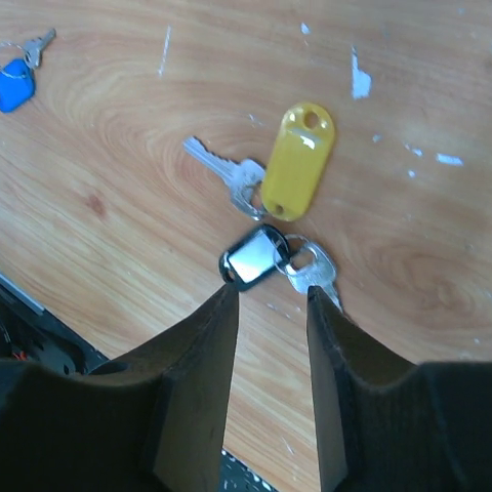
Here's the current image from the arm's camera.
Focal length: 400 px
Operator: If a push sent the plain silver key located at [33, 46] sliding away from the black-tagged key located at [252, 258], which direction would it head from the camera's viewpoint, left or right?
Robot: Left.
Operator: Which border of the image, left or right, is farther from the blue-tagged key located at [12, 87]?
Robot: Right.
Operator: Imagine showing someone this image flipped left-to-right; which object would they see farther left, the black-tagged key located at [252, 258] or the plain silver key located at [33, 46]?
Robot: The black-tagged key.
